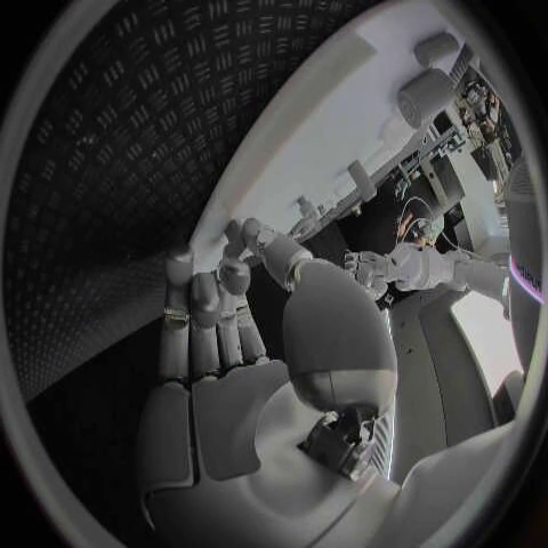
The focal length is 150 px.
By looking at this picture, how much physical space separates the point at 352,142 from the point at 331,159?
23 mm

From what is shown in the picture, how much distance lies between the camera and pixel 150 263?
0.323 ft

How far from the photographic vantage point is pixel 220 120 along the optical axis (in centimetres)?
5.5

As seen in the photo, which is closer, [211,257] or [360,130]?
[360,130]

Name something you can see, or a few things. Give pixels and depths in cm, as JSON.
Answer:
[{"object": "board", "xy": [343, 127], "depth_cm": 7.3}]

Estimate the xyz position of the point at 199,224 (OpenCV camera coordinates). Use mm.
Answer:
(-51, -28, 102)

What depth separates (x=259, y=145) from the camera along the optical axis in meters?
0.066

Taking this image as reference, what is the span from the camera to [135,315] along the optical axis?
0.461 ft

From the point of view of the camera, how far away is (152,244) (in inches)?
3.42

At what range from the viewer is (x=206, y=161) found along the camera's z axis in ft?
0.225

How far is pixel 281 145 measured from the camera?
6.3 cm

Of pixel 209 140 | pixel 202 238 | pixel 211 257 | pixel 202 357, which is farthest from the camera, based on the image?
pixel 211 257

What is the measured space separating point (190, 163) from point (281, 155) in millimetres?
46

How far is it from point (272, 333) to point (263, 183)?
2.690 ft

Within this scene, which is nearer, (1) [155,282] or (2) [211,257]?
(1) [155,282]

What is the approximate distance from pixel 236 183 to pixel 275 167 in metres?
0.022

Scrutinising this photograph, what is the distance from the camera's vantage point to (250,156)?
0.230 ft

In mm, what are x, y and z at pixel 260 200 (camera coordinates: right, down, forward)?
(-6, -38, 95)
